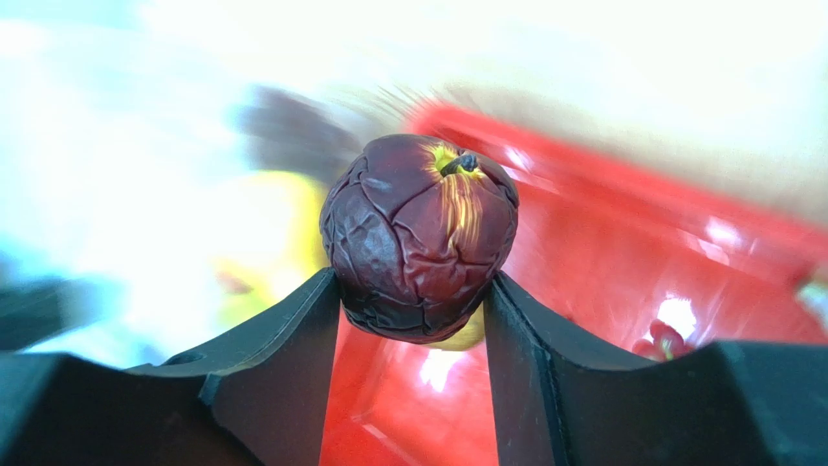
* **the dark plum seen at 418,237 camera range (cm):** 11
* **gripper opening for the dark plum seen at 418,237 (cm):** 6
